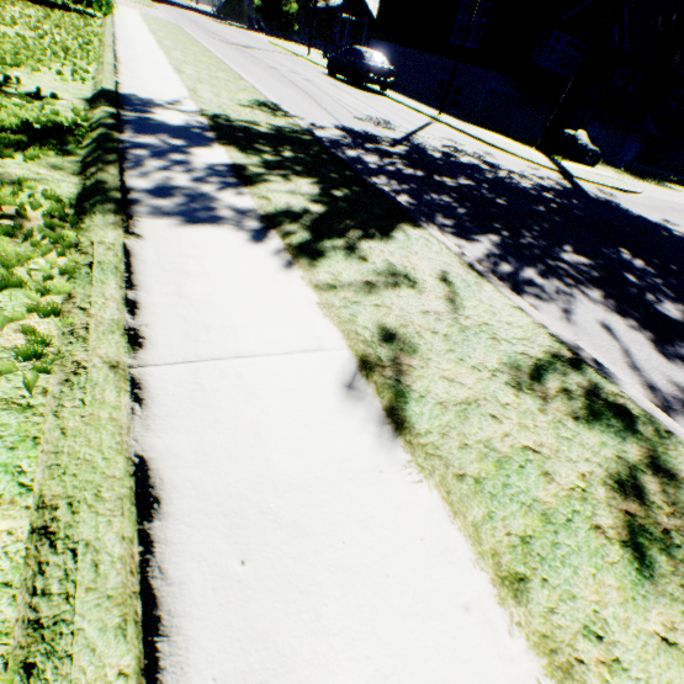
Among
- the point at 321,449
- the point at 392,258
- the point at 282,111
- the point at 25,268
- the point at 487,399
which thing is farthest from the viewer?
the point at 282,111

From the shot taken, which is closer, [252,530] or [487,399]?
[252,530]

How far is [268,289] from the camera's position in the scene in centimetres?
282

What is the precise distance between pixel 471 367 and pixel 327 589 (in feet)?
5.62

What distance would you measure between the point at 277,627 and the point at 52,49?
10998 mm

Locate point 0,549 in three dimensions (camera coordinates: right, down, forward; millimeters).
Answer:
(-1113, 681, 1308)

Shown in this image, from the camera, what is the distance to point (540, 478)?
6.33ft

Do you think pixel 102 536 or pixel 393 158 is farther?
pixel 393 158

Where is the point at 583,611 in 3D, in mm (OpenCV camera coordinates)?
(931, 1040, 1428)

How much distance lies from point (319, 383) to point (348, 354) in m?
0.35

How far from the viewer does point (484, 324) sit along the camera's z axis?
314 cm

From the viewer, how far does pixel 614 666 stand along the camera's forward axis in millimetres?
1295

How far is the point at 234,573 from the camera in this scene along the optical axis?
51.2 inches

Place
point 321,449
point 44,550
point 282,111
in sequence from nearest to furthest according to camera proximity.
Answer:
point 44,550 → point 321,449 → point 282,111

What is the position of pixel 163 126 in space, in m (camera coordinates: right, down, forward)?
(-2.39, -2.88, 5.57)

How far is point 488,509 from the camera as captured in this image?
1.71 metres

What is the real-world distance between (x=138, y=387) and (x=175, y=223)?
6.23 feet

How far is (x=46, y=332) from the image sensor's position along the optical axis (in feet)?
7.03

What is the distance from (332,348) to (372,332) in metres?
0.37

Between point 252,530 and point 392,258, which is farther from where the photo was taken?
point 392,258

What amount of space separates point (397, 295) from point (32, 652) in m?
2.77

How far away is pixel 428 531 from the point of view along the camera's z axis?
157cm

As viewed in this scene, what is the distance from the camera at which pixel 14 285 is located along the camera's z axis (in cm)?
236
